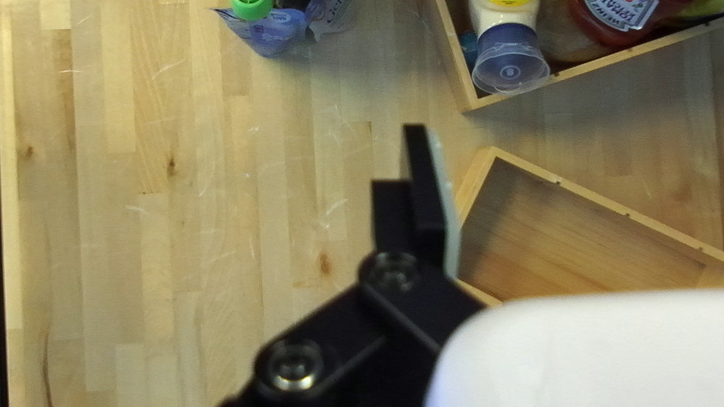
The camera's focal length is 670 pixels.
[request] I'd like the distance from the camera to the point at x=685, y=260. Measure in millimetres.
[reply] The camera is separated from the point at x=685, y=260 by 648mm.
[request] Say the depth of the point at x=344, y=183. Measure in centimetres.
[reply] From the viewpoint of this photo, the point at x=344, y=183 is 63.7cm away.
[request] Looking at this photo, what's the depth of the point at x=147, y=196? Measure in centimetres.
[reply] Relative to the camera, the point at x=147, y=196 sits at a depth of 63.0cm.
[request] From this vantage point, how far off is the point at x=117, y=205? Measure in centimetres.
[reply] Measured from the camera, the point at x=117, y=205 is 63.0cm away.
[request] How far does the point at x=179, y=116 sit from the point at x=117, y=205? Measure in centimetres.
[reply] Measured in 3D, the distance from the point at x=117, y=205 to the point at x=179, y=116 is 10.3cm.
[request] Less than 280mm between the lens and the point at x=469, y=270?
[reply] no
